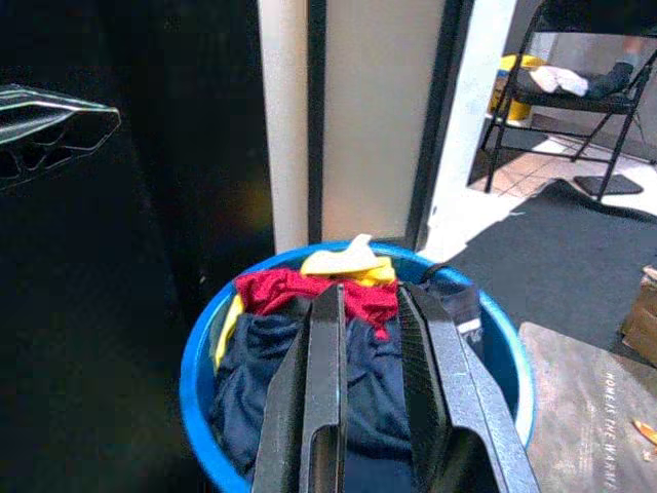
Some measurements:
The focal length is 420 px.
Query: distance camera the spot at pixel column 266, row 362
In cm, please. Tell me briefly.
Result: 38.0 centimetres, roughly.
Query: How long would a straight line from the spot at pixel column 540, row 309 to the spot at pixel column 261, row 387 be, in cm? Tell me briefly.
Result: Best guess: 99.1 centimetres.
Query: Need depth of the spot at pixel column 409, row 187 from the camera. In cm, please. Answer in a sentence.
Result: I'd estimate 116.6 centimetres.
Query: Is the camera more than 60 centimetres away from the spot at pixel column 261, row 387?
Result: Nope.
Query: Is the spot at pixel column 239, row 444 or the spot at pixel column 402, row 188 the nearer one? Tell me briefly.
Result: Closer: the spot at pixel column 239, row 444
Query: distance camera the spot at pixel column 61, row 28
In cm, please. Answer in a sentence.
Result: The depth is 24.9 centimetres.
